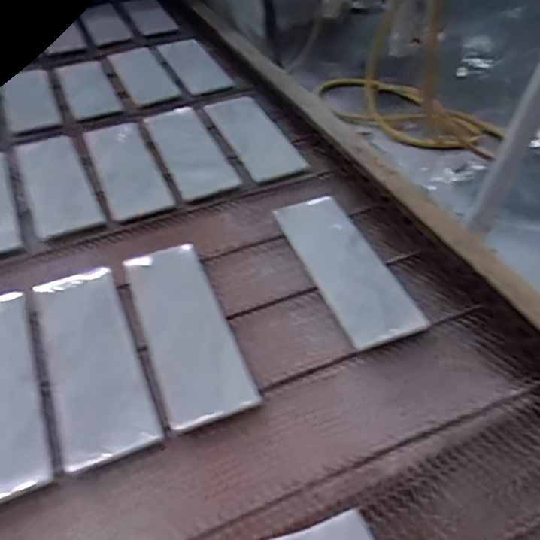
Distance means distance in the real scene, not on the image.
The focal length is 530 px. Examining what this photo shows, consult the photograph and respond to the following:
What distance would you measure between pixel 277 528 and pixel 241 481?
6.1cm

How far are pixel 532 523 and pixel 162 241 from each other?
66.4 centimetres

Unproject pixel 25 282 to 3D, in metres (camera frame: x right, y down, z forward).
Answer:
(-0.381, 0.019, 0.827)

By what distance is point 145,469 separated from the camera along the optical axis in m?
0.585

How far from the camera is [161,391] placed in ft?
2.122

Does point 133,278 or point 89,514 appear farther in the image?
point 133,278

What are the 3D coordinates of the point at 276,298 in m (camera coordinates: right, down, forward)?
(0.010, 0.042, 0.787)

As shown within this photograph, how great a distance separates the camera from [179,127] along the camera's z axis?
1.170m

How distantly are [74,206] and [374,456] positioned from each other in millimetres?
663

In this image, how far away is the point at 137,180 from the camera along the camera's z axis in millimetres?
1022

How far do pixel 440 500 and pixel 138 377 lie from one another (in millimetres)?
376

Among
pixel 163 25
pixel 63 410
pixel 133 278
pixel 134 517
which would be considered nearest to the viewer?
pixel 134 517

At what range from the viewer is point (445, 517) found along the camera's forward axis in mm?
545

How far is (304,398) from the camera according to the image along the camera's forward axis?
653 mm

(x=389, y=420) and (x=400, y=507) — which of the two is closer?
(x=400, y=507)

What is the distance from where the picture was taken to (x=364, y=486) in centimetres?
57.4

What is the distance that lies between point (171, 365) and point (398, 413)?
0.291 metres

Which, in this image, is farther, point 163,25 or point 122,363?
point 163,25

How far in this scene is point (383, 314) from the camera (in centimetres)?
74.3

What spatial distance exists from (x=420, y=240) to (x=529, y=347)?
0.261 metres

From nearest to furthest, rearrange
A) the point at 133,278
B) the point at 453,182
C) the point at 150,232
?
the point at 133,278
the point at 150,232
the point at 453,182

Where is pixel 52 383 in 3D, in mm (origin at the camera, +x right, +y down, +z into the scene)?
(-269, 140, 653)

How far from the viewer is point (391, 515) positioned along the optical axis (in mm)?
549
